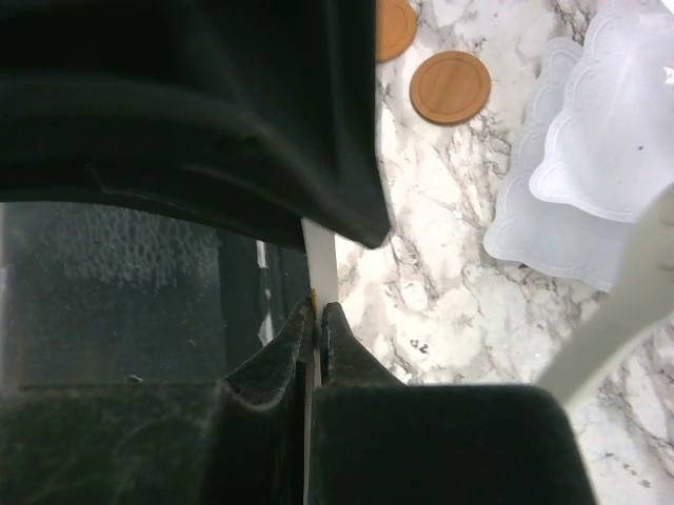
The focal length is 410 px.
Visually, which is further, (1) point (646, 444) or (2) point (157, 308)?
(2) point (157, 308)

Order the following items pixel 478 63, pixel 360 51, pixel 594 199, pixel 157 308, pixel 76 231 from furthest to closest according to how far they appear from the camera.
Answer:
pixel 76 231, pixel 157 308, pixel 478 63, pixel 594 199, pixel 360 51

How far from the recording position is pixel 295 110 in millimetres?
90

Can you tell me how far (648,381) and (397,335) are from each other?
24.2cm

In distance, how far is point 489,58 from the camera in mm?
471

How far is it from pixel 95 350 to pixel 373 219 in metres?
0.559

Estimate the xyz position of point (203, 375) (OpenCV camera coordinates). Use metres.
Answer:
(-0.167, 0.146, 0.502)

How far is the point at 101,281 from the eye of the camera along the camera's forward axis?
55.7 cm

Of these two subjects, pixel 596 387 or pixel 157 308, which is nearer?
pixel 596 387

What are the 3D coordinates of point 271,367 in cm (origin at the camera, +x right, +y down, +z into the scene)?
(-1.5, 2.5, 9.1)

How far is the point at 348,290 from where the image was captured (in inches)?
18.64

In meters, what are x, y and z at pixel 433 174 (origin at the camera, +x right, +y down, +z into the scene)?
(0.106, -0.093, 0.469)

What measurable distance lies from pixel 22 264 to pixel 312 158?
68.1 cm

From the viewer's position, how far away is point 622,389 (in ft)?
1.287

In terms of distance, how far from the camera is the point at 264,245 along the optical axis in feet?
1.655

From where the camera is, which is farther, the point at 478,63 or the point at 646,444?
the point at 478,63

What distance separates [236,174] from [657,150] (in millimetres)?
337

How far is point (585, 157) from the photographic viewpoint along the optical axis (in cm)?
30.7

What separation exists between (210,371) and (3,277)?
0.370 m

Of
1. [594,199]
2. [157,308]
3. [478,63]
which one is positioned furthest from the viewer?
[157,308]

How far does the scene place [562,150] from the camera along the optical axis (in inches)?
12.18

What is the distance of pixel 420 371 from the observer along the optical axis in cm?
44.1

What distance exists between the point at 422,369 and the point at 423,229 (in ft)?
0.501
